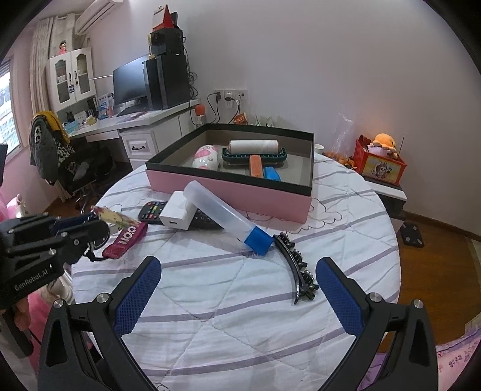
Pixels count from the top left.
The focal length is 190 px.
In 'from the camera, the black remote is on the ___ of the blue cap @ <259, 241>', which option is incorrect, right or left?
Right.

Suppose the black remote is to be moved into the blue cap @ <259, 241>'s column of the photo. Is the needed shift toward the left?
No.

